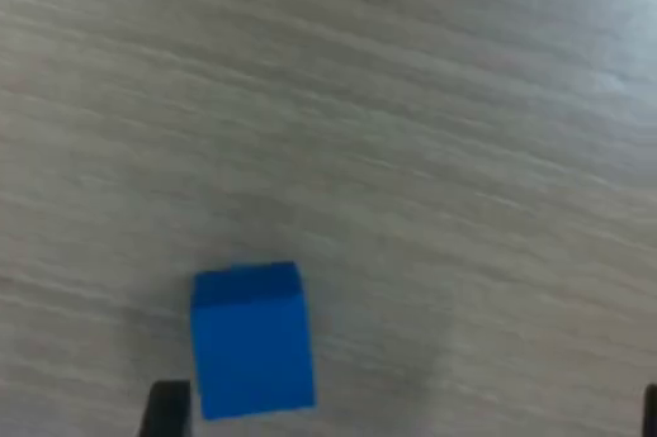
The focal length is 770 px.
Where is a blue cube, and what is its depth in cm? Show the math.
Location: (249, 309)
Edges: (242, 266), (261, 412)
Apparent size = √((261 - 242)² + (412 - 266)²) = 147 px
Actual size ≈ 3.4 cm
Distance = focal length · actual size / apparent size = 770 · 3.4 / 147 = 17.8 cm
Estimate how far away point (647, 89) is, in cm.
18.5
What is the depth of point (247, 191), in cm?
18.8
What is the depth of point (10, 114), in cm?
18.6
